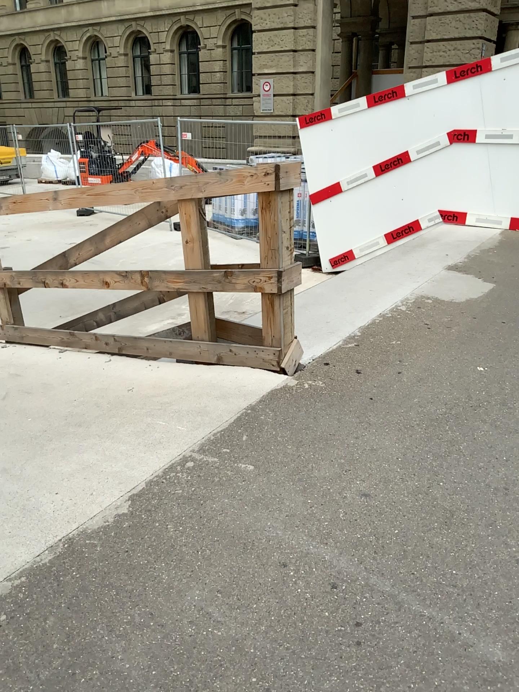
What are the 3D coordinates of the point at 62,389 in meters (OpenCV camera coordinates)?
(-1.14, 0.26, 3.31)

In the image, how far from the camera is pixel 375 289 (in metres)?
4.56

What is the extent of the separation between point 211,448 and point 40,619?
3.24 feet

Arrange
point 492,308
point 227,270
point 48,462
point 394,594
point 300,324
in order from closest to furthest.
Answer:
point 394,594
point 48,462
point 227,270
point 300,324
point 492,308

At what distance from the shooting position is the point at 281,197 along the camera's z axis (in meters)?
2.88

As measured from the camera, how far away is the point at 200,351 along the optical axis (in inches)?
134

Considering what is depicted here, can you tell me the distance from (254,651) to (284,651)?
82mm

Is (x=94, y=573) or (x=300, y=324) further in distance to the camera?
(x=300, y=324)

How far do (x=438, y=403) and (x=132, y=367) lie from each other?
181 cm

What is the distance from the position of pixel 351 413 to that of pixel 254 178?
49.7 inches

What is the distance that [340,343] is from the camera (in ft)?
11.6

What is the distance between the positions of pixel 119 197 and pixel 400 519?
2.42m

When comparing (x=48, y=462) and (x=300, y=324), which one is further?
(x=300, y=324)

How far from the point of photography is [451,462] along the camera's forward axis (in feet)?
7.92

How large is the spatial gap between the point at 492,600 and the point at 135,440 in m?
1.55

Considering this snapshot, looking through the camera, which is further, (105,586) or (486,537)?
(486,537)

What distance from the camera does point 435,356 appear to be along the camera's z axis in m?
3.38

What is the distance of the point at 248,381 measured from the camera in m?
3.10

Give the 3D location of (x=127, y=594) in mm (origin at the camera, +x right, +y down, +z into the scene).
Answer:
(-407, 764, 1751)

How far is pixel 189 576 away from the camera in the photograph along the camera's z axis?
71.7 inches

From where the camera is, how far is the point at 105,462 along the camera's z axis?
241 cm

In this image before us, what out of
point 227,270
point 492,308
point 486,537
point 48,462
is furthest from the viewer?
point 492,308

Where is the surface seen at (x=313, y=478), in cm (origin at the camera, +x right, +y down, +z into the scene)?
(21, 54, 230)
